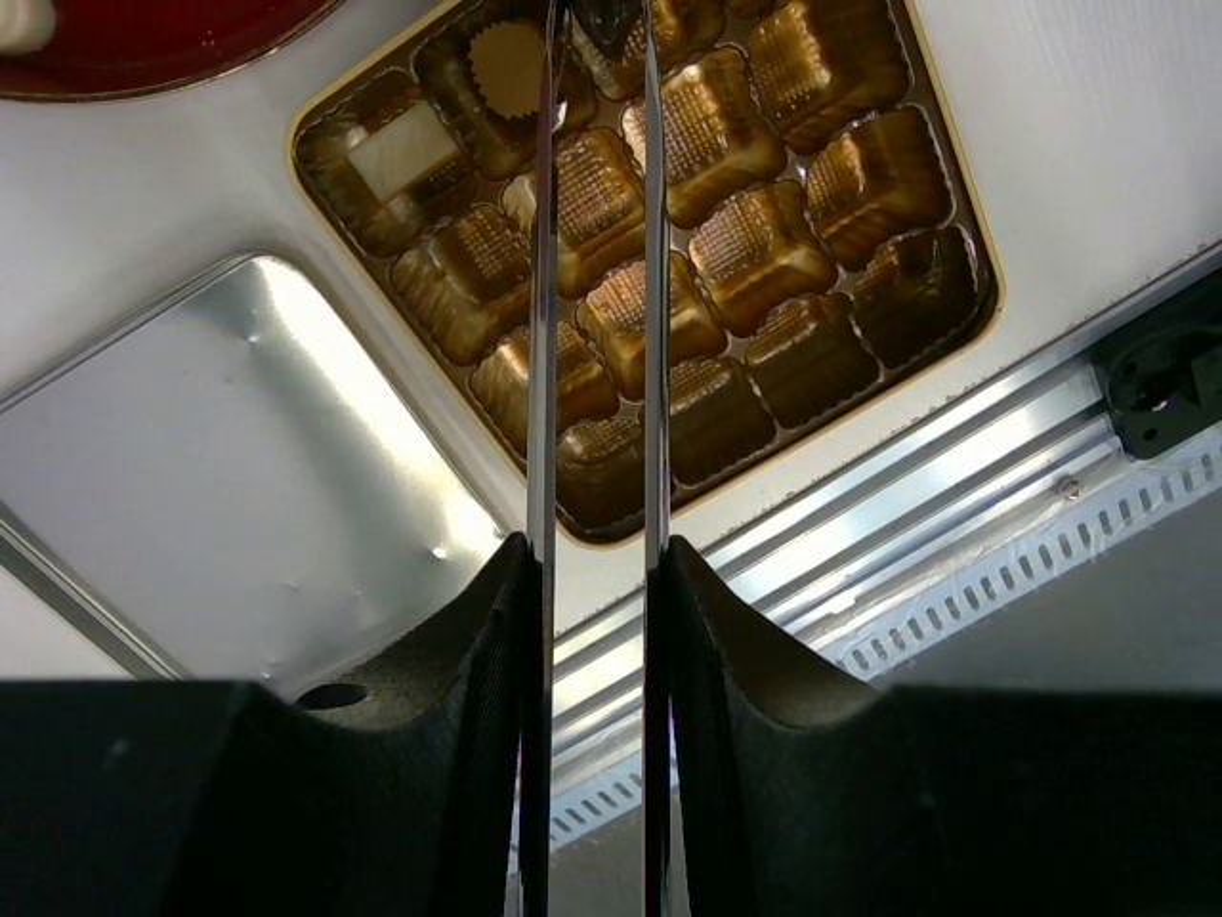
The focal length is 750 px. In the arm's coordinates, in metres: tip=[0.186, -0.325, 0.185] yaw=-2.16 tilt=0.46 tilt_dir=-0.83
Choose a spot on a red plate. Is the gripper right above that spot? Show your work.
Red plate: at (117, 48)
Spot straight below the gripper: (548, 331)
Error right in the picture ≈ -0.137 m
Error up in the picture ≈ 0.099 m
Picture right, in the arm's axes = (cos(yaw), sin(yaw)) = (cos(-2.16), sin(-2.16)) = (-0.556, -0.831)
Picture up, in the arm's axes = (-sin(yaw), cos(yaw)) = (0.831, -0.556)
Move = error right * picture right + error up * picture up = -0.137 * (-0.556, -0.831) + 0.099 * (0.831, -0.556) = (0.158, 0.059) m
Target = tip + move = (0.186, -0.325) + (0.158, 0.059) = (0.344, -0.266) m
Length of the move = sqrt(0.158^2 + 0.059^2) = 0.169 m
Lined up (within 0.02 m)? 0.169 >= 0.02, so no
